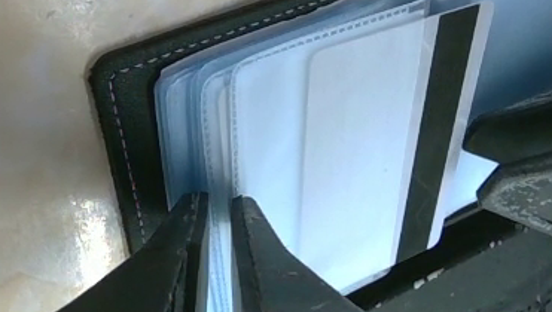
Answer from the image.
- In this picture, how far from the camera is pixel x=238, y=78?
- 13.3 cm or so.
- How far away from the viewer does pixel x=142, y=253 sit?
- It's roughly 10.5 cm from the lens.
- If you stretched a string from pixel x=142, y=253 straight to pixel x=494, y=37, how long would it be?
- About 12.2 cm apart.
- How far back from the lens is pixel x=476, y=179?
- 21.4 cm, roughly.
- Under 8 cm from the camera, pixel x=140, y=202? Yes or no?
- no
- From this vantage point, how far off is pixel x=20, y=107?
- Depth: 11.5 cm.
